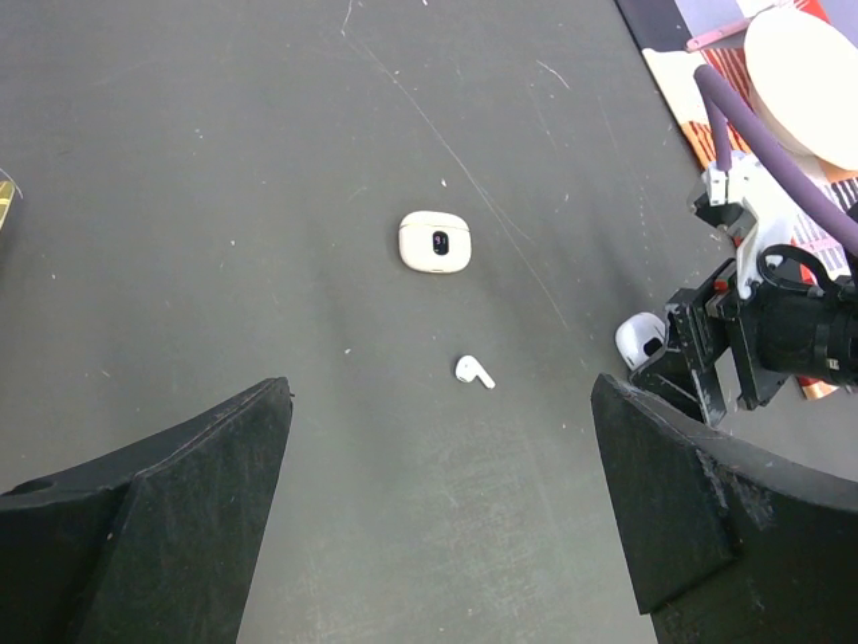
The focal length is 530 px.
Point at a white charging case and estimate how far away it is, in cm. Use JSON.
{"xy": [433, 238], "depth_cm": 37.6}
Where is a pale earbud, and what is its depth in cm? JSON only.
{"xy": [469, 368], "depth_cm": 37.4}
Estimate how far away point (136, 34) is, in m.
0.38
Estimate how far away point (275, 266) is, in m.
0.36
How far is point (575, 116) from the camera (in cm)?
48.9
